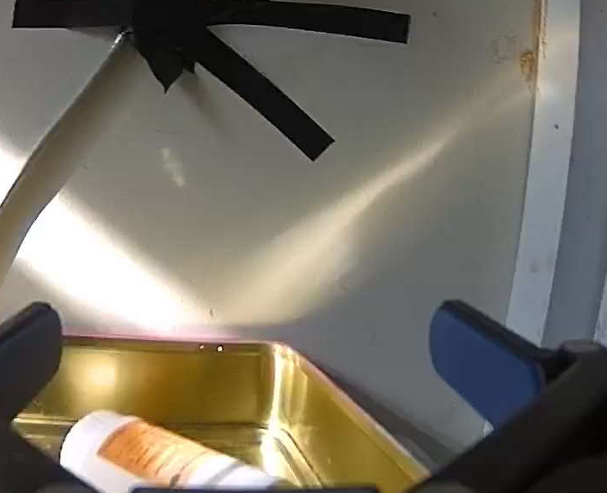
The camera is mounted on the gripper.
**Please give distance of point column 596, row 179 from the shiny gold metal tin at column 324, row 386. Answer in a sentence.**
Point column 596, row 179 and the shiny gold metal tin at column 324, row 386 sit about 0.217 metres from each other.

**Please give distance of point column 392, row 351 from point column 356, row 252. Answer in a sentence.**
Point column 392, row 351 and point column 356, row 252 sit about 0.074 metres from each other.

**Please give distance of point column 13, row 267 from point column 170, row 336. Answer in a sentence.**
Point column 13, row 267 and point column 170, row 336 sit about 0.100 metres from each other.

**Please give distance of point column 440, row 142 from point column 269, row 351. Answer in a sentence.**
Point column 440, row 142 and point column 269, row 351 sit about 0.167 metres from each other.

